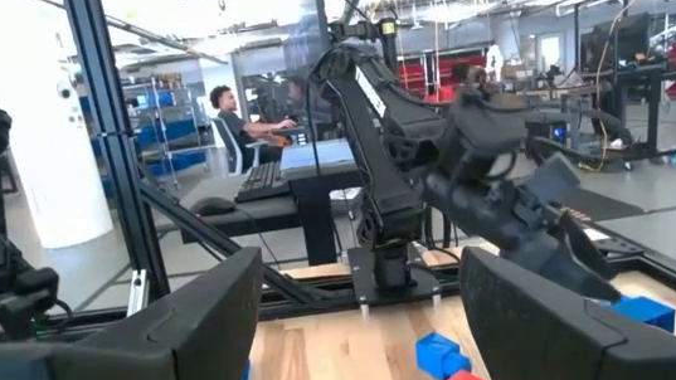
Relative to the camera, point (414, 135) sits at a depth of 18.0 in.
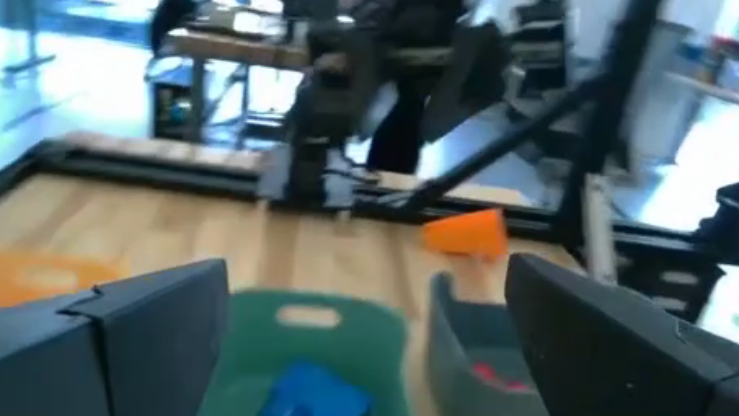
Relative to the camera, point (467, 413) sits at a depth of 15.0 in.
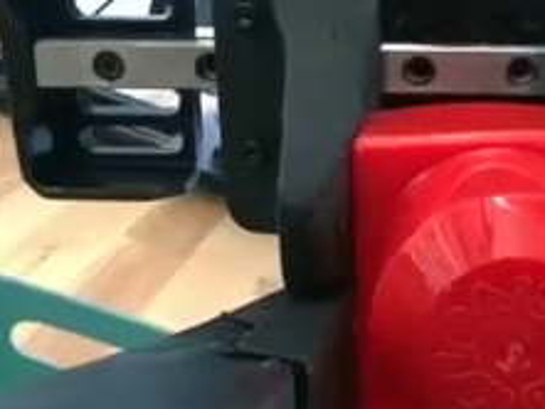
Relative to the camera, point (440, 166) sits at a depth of 3.6 in.
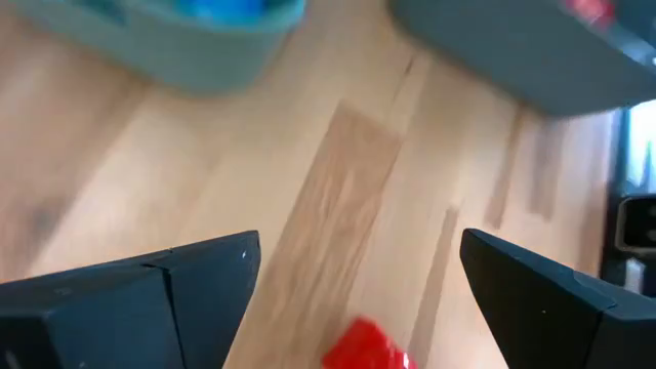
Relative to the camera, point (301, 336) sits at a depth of 6.5 in.
